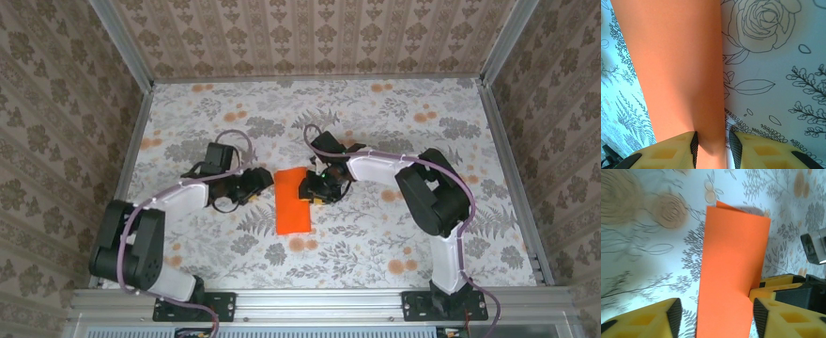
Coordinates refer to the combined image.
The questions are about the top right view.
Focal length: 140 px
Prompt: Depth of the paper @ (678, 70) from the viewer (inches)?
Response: 3.3 in.

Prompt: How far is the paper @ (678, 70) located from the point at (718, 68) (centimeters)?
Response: 2.6 cm.

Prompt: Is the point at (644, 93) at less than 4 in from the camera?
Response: No.

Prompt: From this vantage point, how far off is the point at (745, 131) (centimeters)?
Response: 8.4 cm.

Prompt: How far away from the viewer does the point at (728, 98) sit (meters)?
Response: 0.081 m.

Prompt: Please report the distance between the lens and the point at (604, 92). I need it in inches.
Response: 7.9 in.

